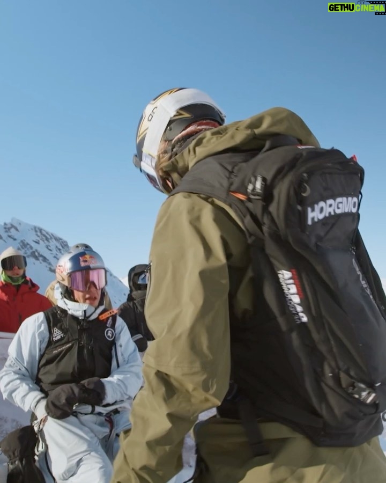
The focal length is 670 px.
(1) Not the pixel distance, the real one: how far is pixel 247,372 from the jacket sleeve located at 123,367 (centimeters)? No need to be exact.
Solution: roughly 147 centimeters
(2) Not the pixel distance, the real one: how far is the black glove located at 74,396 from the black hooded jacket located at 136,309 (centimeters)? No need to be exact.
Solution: roughly 173 centimeters
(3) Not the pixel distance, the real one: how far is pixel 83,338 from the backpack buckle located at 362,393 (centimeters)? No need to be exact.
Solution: roughly 168 centimeters
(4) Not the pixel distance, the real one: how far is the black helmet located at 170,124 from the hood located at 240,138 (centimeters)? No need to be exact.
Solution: roughly 38 centimeters
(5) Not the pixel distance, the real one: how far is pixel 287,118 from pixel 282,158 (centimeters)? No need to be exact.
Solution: roughly 16 centimeters
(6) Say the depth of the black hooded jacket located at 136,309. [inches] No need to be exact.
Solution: roughly 171 inches
